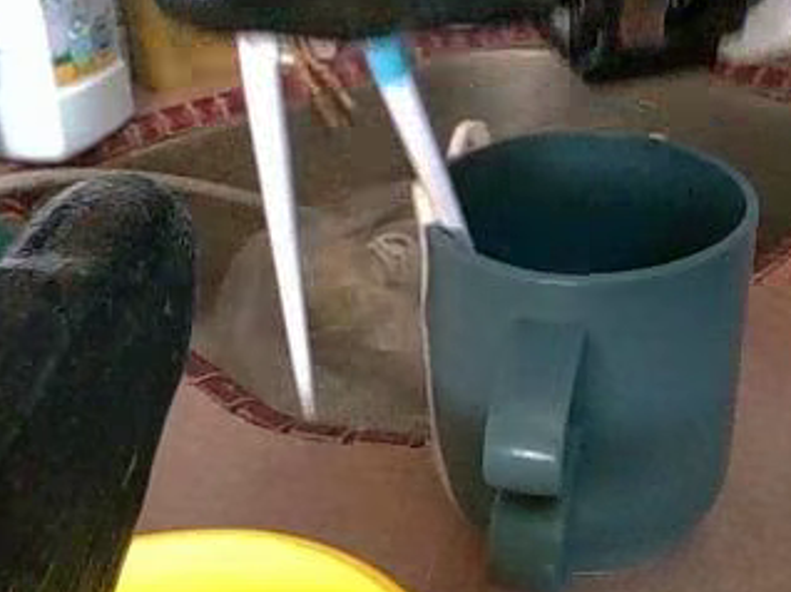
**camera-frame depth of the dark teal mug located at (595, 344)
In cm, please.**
21.2 centimeters.

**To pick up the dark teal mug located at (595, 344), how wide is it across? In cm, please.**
7.4 centimeters.

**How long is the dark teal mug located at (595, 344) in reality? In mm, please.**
112 millimeters.

